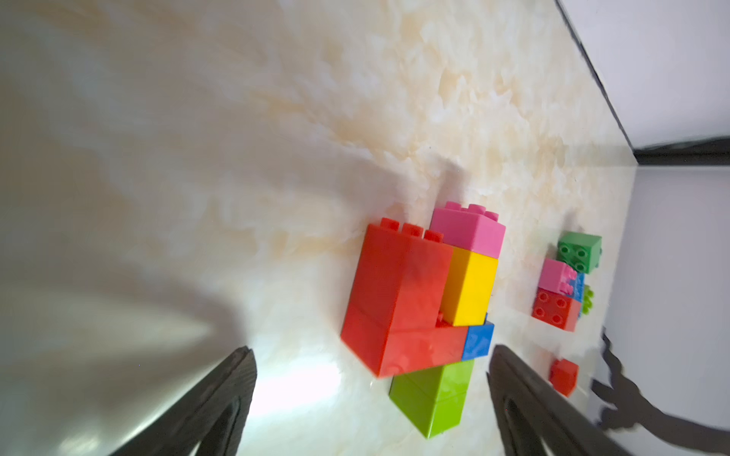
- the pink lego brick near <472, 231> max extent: 4 centimetres
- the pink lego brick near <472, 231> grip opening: 3 centimetres
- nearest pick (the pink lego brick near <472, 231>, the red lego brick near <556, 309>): the pink lego brick
